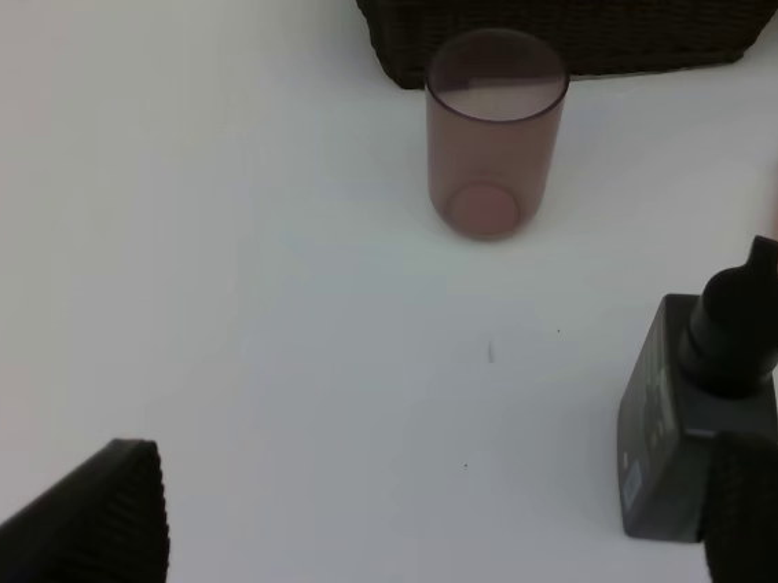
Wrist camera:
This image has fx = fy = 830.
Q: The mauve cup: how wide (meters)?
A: 0.061 m
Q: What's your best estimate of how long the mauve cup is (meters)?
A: 0.104 m
